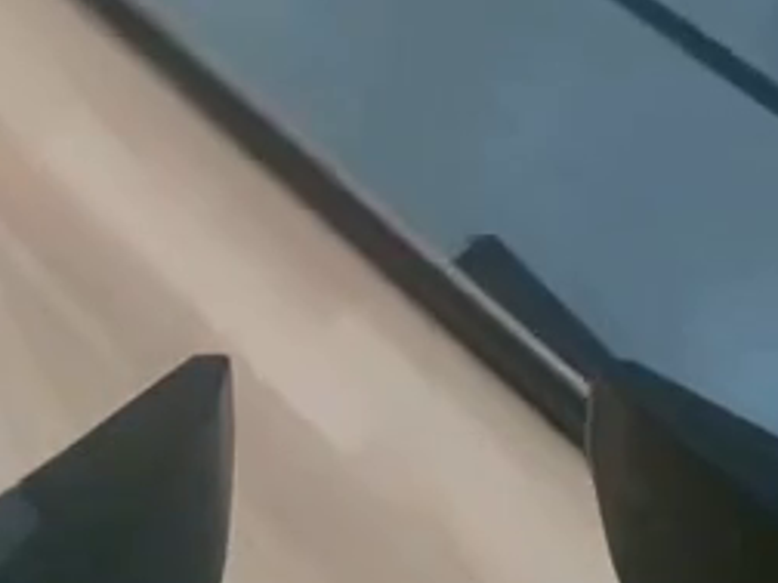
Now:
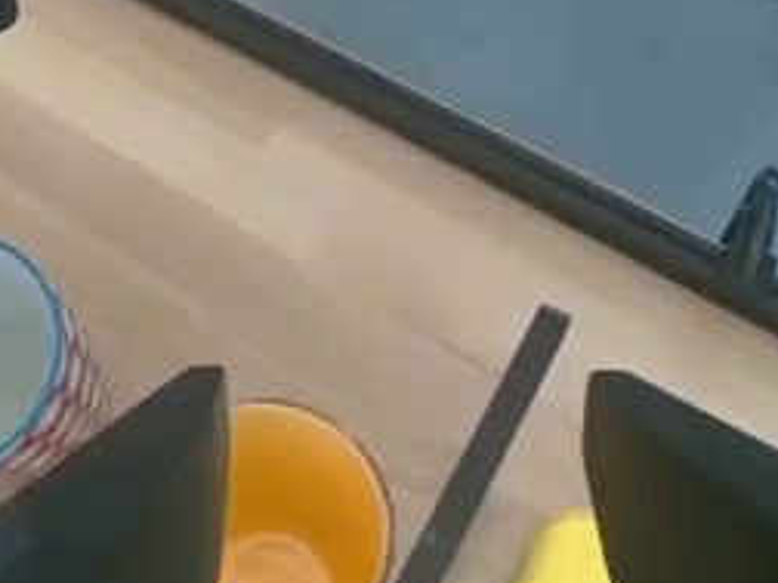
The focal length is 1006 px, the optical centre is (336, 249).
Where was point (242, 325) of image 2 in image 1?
[277, 514]
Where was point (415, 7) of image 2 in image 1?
[467, 88]
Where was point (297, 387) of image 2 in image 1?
out of view
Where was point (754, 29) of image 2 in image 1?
out of view
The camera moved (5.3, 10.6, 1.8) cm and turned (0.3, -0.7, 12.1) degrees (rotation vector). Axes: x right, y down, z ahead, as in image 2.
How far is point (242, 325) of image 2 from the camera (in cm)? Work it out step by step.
Same point in image 1: (277, 514)
Lens distortion: small
Without the rotation = (277, 514) rotated by (-0.3, 0.7, -12.1) degrees = (347, 525)
Shift in y = 525 - 325 = 200 px
Pixels from centre = 525 - 249 = 276 px
Depth = (focal length · move down - pixels from centre · move ahead) / shift = (1006 · 10.6 - 276 · 1.8) / 200 = (10663.6 - 496.8) / 200 = 10166.8 / 200 = 50.8 cm
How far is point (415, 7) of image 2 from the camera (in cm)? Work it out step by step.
Same point in image 1: (467, 88)
Lens distortion: small
Without the rotation = (467, 88) rotated by (-0.3, 0.7, -12.1) degrees = (443, 68)
Shift in y = 68 - 7 = 61 px
Pixels from centre = 68 - 249 = -181 px
Depth = (focal length · move down - pixels from centre · move ahead) / shift = (1006 · 10.6 - (-181) · 1.8) / 61 = (10663.6 - (-325.8)) / 61 = 10989.4 / 61 = 180.2 cm
